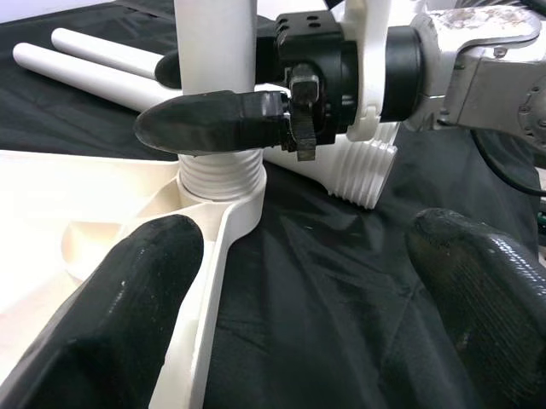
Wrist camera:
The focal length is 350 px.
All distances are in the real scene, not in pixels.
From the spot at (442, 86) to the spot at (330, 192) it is 0.133 m.
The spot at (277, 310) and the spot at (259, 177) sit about 0.084 m from each other.
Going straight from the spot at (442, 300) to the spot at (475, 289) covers 0.015 m.
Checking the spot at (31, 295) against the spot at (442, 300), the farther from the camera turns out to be the spot at (31, 295).
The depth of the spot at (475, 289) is 0.069 m.
